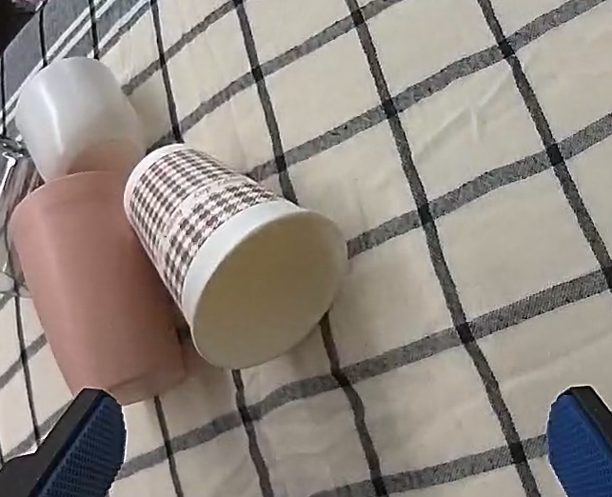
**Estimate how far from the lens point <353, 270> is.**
251 millimetres

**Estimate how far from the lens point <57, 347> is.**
264 millimetres

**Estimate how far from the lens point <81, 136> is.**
285 millimetres

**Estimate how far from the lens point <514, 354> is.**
209 millimetres

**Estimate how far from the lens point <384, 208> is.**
248 millimetres

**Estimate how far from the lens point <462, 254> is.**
227 millimetres

